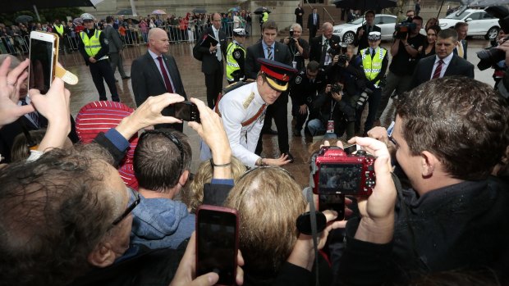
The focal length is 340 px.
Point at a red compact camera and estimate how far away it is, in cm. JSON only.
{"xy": [343, 172], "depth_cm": 62.2}
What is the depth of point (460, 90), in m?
0.617
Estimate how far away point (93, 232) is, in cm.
51.2
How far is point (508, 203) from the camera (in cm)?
60.8
